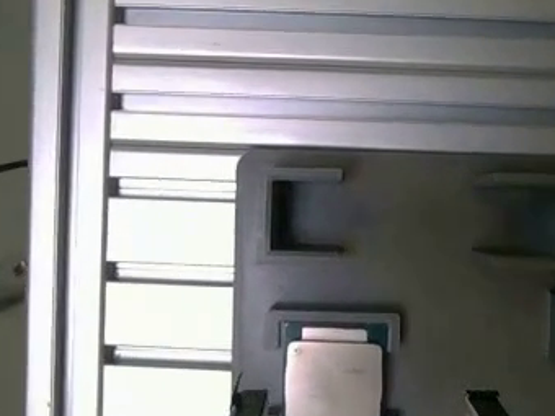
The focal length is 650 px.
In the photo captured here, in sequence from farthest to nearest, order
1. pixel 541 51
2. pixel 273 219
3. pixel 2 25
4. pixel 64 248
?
pixel 2 25 > pixel 64 248 > pixel 541 51 > pixel 273 219

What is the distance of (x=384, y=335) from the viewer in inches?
11.04

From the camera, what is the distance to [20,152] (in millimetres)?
1156

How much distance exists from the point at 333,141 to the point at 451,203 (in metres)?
0.061

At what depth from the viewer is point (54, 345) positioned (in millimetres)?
308

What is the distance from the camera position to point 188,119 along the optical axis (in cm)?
30.2

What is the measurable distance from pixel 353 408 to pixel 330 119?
0.130m

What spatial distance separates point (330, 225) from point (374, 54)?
0.081 metres

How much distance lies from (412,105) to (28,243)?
19.0 centimetres

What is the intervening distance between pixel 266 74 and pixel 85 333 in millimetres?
148

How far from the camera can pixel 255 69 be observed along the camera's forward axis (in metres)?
0.299

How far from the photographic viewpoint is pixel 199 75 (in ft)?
0.988

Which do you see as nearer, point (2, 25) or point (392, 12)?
point (392, 12)

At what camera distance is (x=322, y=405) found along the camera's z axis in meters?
0.280

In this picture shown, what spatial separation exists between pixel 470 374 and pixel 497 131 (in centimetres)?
11.2

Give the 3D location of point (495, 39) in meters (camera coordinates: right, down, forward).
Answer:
(0.100, -0.077, 0.291)

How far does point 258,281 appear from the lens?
0.295 meters

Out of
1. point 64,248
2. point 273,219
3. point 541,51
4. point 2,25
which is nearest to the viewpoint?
point 273,219

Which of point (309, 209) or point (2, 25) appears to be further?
point (2, 25)

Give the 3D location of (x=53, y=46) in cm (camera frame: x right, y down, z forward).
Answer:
(-10.3, -7.5, 30.5)

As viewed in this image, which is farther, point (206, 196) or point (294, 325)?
point (206, 196)

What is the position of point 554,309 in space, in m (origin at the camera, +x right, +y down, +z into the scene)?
(0.123, 0.045, 0.280)

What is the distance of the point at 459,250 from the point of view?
0.947ft
